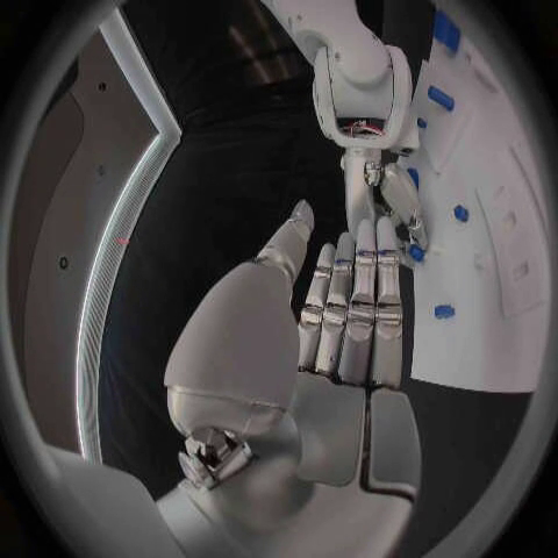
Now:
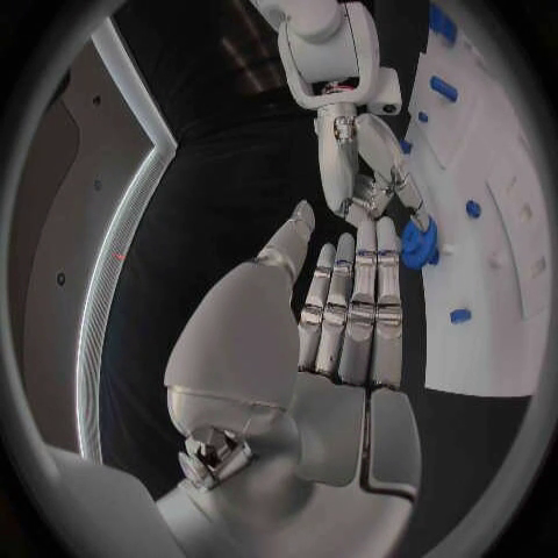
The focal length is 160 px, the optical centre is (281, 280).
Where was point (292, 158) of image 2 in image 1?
[296, 151]
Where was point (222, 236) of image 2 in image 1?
[224, 225]
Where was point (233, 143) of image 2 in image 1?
[237, 133]
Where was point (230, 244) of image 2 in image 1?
[232, 233]
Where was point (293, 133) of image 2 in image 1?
[298, 126]
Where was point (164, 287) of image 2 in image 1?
[166, 273]
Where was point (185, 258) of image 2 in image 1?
[187, 245]
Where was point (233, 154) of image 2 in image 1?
[237, 144]
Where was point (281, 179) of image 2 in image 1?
[285, 172]
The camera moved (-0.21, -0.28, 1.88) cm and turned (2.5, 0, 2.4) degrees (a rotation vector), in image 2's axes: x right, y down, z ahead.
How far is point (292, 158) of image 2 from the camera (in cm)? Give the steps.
In image 1: (296, 151)
Lens distortion: too large to triangulate
Depth by eye ≈ 85.7 cm
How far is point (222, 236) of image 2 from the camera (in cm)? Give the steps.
In image 1: (224, 225)
Lens distortion: too large to triangulate
Depth by eye ≈ 73.4 cm
